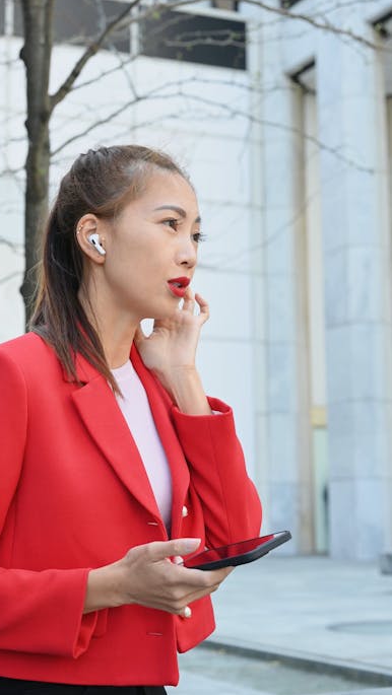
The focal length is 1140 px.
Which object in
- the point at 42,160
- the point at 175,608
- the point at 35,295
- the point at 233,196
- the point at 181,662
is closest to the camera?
the point at 175,608

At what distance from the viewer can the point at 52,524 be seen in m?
2.14

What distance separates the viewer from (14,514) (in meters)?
2.16

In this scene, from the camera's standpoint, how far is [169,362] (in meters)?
2.57

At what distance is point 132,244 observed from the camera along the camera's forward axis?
2.40 metres

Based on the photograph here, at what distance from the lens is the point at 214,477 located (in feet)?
7.97

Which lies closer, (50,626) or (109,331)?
(50,626)

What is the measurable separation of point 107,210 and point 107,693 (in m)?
0.97

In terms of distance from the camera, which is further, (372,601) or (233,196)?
(233,196)

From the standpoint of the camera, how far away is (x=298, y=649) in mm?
8545

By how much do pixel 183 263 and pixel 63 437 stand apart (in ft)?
1.54

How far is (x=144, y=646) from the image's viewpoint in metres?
2.20

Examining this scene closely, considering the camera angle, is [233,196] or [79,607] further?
[233,196]

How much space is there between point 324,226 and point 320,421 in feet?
19.5

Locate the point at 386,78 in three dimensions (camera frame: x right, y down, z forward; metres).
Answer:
(3.91, -5.53, 23.29)

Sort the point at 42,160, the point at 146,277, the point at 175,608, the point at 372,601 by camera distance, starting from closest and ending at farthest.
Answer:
the point at 175,608 < the point at 146,277 < the point at 42,160 < the point at 372,601

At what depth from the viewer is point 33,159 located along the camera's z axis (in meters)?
5.92

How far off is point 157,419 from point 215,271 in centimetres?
2091

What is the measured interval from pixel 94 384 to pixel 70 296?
25 cm

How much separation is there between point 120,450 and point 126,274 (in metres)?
0.40

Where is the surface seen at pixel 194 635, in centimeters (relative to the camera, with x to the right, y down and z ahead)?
(0, 59, 237)

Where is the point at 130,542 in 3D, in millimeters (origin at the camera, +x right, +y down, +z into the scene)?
(-125, 373, 2201)

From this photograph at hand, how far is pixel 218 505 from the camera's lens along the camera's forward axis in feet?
8.00
